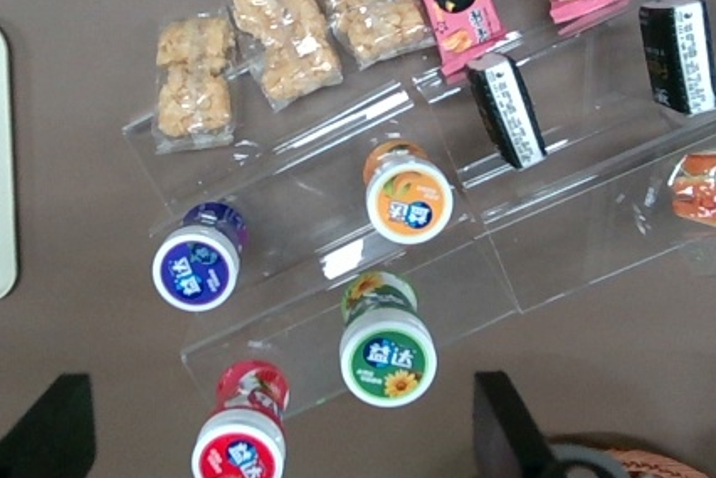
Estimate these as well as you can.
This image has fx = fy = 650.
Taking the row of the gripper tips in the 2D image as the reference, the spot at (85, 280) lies above it.
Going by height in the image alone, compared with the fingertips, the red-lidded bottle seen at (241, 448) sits lower.
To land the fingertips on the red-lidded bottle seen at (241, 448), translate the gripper 44 mm to the left, 147 mm down and 209 mm forward.
